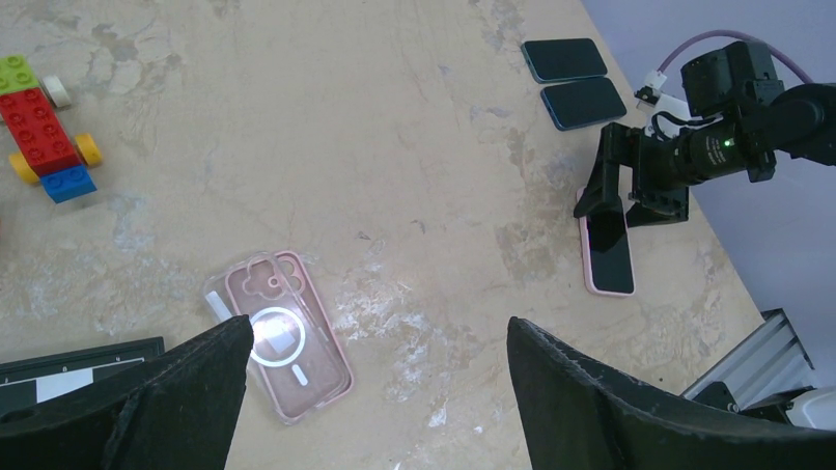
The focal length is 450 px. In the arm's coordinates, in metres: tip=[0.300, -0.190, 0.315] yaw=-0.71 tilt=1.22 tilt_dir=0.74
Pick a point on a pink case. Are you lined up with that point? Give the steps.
Pink case: pixel (300, 368)
Where the gripper would land, going straight down: (285, 385)
Gap right in the picture ≈ 0.012 m
Gap up in the picture ≈ 0.015 m
Picture right, in the arm's axes = (cos(yaw), sin(yaw)) = (cos(-0.71), sin(-0.71)) = (0.758, -0.652)
Picture up, in the arm's axes = (-sin(yaw), cos(yaw)) = (0.652, 0.758)
Move = gap right × picture right + gap up × picture up = 0.012 × (0.758, -0.652) + 0.015 × (0.652, 0.758) = (0.019, 0.004) m
Target = tip + move = (0.300, -0.190) + (0.019, 0.004) = (0.319, -0.186) m
Distance to move = √(0.019² + 0.004²) = 0.019 m
Lined up (within 0.02 m)? 0.019 < 0.02, so yes
